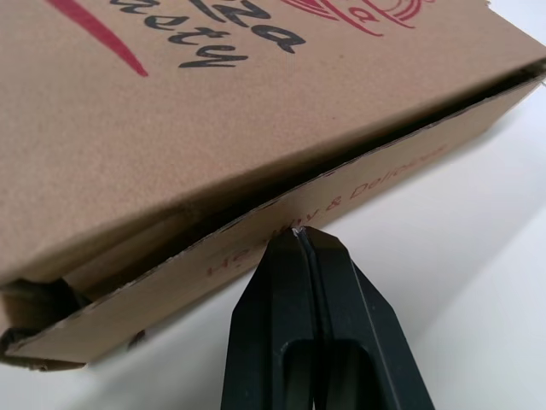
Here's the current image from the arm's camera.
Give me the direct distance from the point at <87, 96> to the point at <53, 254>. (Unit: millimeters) 36 millimeters
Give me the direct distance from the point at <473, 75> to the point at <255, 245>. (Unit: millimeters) 92 millimeters
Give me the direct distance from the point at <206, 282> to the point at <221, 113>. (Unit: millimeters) 48 millimeters
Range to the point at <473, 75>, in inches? 4.3 inches
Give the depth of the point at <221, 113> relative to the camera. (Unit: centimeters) 7.4 centimeters
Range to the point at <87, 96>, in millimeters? 71 millimeters
